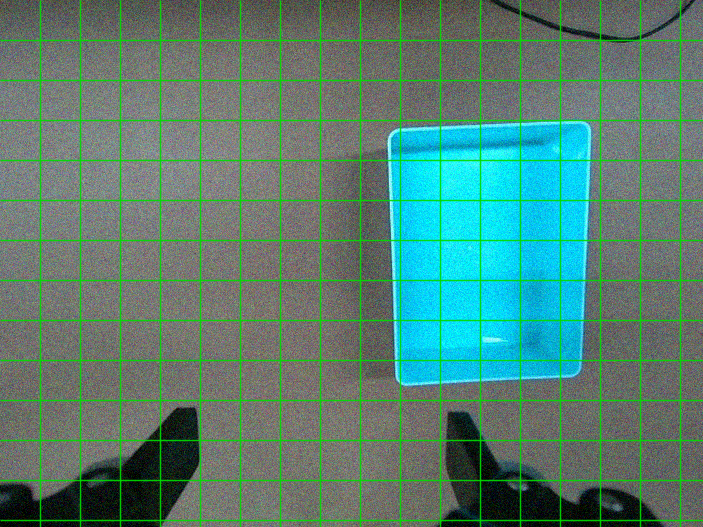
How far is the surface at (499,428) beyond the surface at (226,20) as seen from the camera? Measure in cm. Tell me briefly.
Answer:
About 9.3 cm.
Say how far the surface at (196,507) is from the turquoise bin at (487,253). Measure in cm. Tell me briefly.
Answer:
~61.6 cm
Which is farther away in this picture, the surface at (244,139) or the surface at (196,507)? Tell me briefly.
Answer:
Farther: the surface at (196,507)
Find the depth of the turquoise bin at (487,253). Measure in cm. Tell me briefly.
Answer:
Around 61.6 cm.
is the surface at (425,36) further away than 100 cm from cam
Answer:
No
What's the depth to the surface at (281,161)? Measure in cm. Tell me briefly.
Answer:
Maybe 60.0 cm.
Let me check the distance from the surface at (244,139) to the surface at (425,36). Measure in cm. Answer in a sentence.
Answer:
That's roughly 28.6 cm.
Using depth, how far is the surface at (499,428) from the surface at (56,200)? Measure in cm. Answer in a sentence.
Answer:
It comes to 74.7 cm.
